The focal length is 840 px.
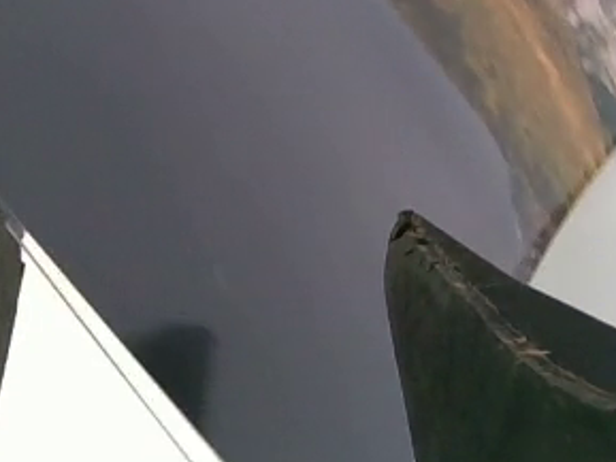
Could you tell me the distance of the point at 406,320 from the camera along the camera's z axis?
0.459ft

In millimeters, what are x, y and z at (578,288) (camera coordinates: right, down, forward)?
(107, 22, 353)

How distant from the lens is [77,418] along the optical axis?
0.360 metres

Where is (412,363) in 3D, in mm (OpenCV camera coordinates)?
(16, 20, 135)

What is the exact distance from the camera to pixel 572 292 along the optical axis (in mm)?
353

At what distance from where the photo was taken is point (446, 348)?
11.6 centimetres

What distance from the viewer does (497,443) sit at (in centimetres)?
9.8

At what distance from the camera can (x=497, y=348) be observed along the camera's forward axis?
96 mm

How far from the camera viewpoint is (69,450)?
35.9 centimetres

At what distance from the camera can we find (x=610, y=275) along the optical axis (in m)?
0.353

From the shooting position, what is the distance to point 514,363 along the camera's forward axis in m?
0.091

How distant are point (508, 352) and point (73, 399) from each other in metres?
0.301

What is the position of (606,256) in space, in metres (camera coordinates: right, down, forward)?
(0.119, 0.009, 0.354)
